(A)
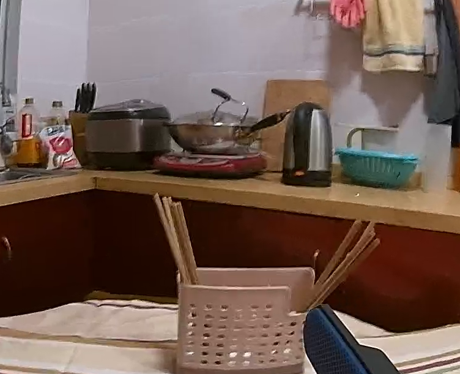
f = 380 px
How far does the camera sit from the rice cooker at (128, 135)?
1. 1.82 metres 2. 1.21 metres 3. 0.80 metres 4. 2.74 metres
2. 1.21 metres
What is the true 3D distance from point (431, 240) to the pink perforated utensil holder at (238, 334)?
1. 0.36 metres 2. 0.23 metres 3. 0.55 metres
3. 0.55 metres
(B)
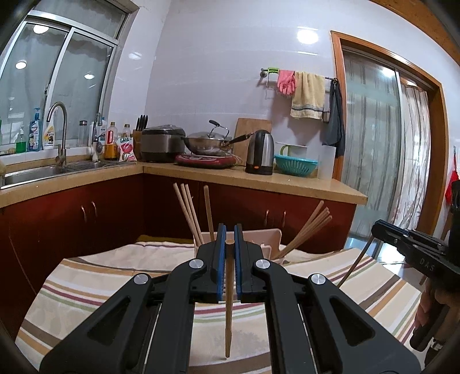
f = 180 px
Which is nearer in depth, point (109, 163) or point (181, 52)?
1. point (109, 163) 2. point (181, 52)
1. point (109, 163)
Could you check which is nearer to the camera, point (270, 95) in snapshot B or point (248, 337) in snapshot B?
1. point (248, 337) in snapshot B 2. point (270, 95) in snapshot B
1. point (248, 337) in snapshot B
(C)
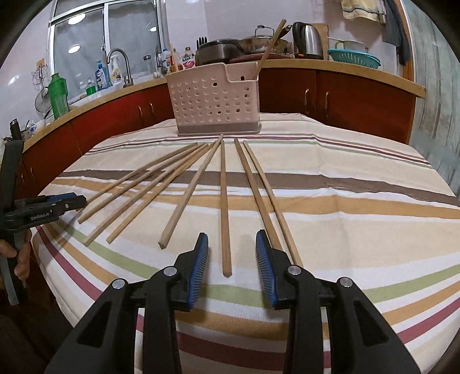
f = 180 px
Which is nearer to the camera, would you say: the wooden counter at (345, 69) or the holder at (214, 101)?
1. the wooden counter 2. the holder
2. the holder
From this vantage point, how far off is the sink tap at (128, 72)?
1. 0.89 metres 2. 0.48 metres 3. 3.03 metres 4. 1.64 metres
1. 0.89 metres
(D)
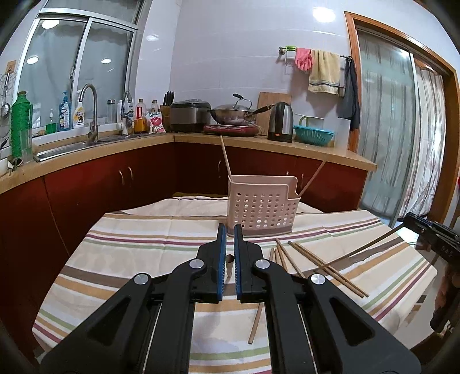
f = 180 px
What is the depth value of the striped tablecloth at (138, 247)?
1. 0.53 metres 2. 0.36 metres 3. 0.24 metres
2. 0.36 metres
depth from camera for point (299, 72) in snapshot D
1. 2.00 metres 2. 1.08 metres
2. 1.08 metres
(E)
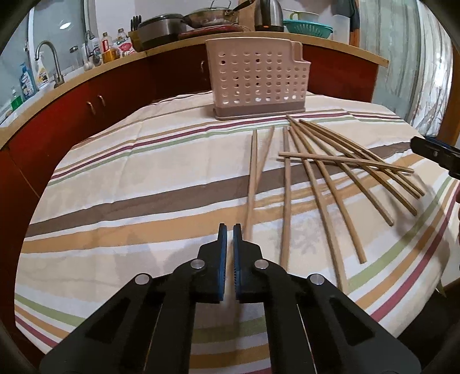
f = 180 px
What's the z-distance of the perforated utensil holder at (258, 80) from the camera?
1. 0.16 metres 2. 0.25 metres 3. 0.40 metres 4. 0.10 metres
2. 0.25 metres
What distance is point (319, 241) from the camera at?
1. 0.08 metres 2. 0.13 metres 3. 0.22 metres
2. 0.13 metres
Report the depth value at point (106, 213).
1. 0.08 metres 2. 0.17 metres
2. 0.17 metres
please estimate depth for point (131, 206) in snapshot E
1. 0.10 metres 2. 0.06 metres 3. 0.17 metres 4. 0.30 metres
3. 0.17 metres
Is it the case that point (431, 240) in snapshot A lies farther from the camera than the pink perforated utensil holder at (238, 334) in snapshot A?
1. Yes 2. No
1. Yes
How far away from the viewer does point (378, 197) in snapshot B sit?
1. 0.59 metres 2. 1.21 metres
2. 1.21 metres
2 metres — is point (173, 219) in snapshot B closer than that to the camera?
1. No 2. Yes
2. Yes
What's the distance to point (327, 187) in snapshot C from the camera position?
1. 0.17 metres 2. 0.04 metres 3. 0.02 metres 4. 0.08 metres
1. 0.17 metres
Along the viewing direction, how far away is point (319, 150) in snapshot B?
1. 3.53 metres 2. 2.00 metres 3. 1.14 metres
3. 1.14 metres
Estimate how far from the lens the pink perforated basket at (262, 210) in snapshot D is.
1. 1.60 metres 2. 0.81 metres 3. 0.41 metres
3. 0.41 metres
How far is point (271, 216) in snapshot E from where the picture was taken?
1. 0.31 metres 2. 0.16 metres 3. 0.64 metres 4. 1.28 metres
2. 0.16 metres
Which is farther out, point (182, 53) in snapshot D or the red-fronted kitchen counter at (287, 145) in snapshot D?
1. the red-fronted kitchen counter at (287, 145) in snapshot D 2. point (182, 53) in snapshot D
2. point (182, 53) in snapshot D
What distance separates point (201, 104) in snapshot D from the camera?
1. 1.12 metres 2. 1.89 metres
1. 1.12 metres
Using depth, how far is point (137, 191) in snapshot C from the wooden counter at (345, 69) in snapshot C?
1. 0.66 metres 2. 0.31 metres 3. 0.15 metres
1. 0.66 metres
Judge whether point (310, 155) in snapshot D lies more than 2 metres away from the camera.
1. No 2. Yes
1. No
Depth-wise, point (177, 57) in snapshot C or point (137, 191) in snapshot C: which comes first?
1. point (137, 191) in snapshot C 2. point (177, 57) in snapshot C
1. point (137, 191) in snapshot C
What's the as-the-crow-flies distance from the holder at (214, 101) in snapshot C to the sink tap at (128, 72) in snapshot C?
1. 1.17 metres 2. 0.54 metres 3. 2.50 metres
1. 1.17 metres
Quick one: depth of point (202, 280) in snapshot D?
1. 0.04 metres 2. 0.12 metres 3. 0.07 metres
3. 0.07 metres
